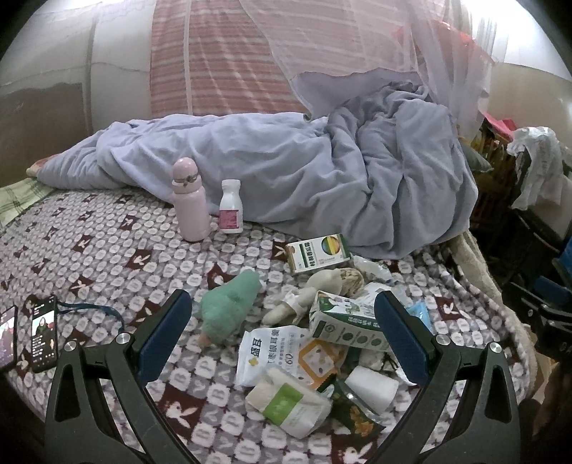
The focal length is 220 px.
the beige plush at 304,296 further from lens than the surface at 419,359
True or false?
True.
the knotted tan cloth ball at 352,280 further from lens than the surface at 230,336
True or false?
True.
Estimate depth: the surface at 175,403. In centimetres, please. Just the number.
16.5
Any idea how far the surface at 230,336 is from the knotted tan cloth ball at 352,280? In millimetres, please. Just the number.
179
